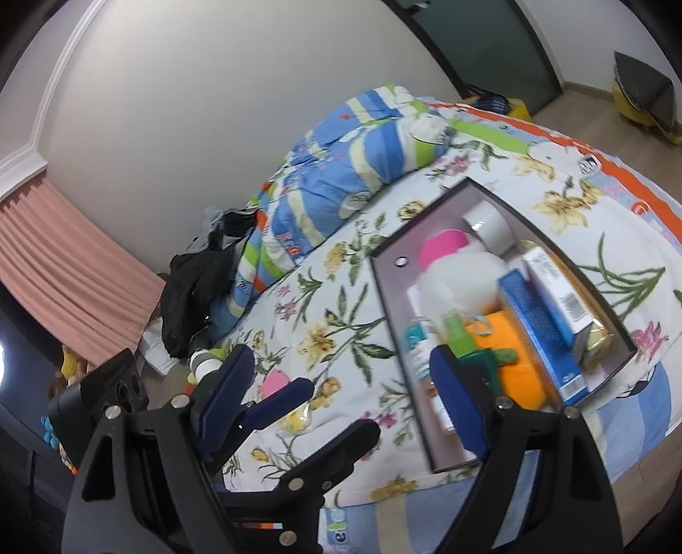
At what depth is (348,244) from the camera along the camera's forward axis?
2.303 ft

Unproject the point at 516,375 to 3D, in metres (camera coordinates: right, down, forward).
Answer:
(0.162, 0.091, 0.192)

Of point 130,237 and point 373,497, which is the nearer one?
point 373,497

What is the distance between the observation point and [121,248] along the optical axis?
4.378 feet

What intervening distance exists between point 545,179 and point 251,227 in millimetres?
949

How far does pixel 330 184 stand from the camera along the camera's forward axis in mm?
691

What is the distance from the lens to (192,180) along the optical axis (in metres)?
1.214

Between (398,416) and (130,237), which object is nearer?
(398,416)

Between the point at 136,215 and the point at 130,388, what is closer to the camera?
the point at 130,388

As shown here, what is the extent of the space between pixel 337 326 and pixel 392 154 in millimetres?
451

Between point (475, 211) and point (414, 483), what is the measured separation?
378mm

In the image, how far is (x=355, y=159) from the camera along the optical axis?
646 millimetres

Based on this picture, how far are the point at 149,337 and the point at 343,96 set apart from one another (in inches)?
66.43

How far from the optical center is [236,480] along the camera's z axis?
460 millimetres

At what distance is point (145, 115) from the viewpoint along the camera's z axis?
0.916m

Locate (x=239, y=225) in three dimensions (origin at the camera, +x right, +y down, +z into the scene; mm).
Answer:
(-406, -203, 958)

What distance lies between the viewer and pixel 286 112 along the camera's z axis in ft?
3.544
